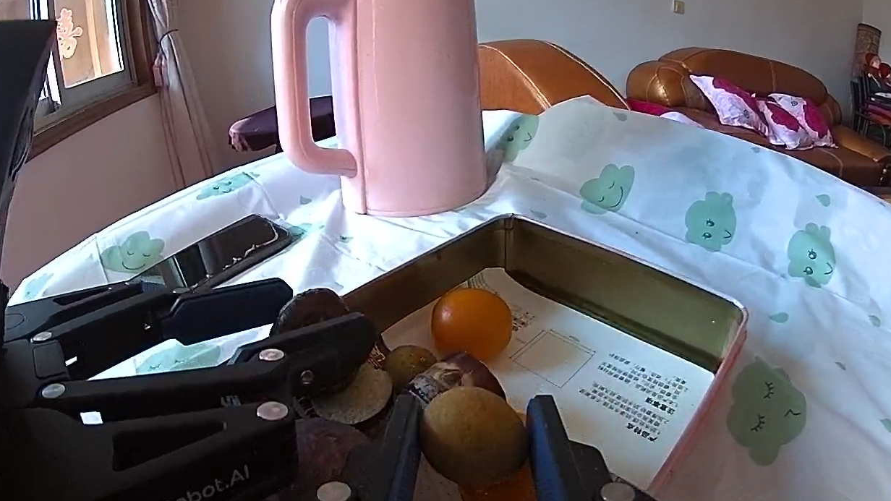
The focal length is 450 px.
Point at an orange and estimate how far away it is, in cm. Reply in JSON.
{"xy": [471, 319], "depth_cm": 20.6}
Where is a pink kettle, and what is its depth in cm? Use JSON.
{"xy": [402, 22], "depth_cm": 28.6}
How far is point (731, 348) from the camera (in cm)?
15.4
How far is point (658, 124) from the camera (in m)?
0.378
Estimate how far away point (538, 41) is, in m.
1.320
